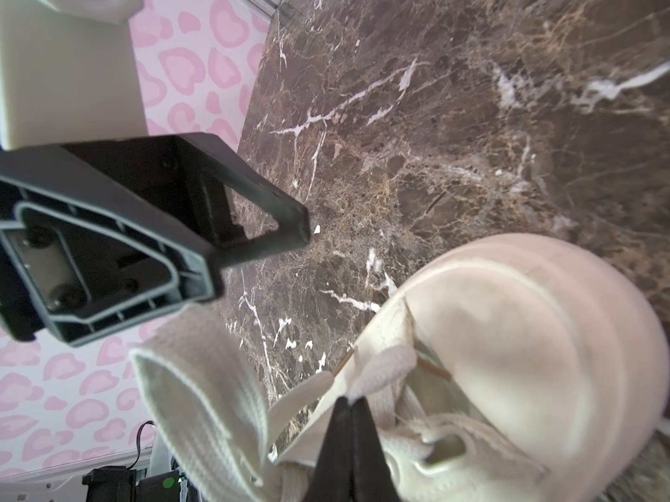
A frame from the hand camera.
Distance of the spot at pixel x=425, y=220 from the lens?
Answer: 18 centimeters
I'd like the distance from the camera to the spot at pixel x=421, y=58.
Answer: 20 centimeters
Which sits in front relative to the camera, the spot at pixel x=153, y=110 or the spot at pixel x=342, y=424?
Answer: the spot at pixel x=342, y=424
